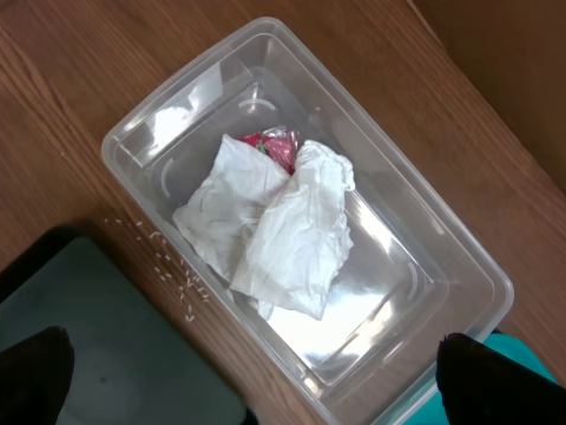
Less than 60 centimeters from the camera: is that where the spot at pixel (351, 239) is?
yes
depth from camera for the tub at (173, 106)
Give it in cm. Leave out the unit.
32.2
Which is nearer to us in this shot, the spot at pixel (114, 170) or the napkins at (284, 236)?
spot at pixel (114, 170)
I want the one farther from the camera, the spot at pixel (85, 184) or the spot at pixel (532, 176).
spot at pixel (532, 176)
From the camera, how far is the spot at pixel (65, 170)? Give it in cm. Leave out the unit.
37.7
